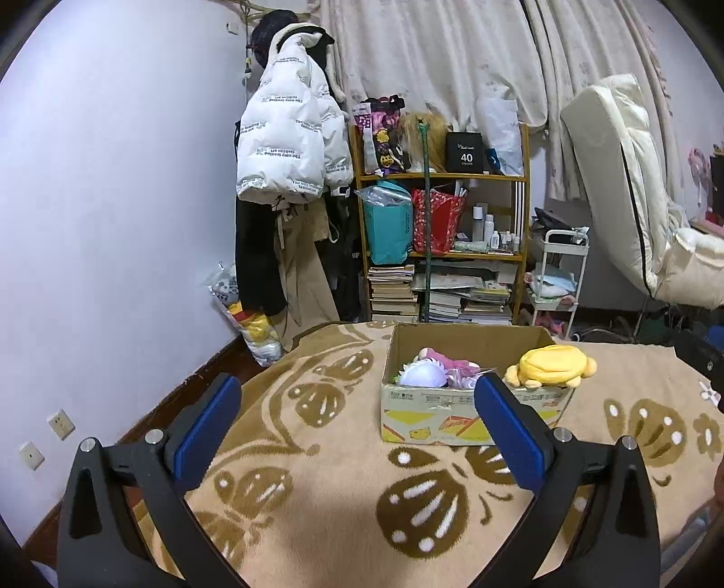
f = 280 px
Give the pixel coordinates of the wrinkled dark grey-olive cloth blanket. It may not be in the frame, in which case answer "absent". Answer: absent
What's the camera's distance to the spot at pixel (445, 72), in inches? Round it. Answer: Roughly 35 in.
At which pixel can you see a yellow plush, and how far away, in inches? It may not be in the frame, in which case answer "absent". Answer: (550, 364), 10 in
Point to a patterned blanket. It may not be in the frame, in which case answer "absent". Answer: (316, 498)
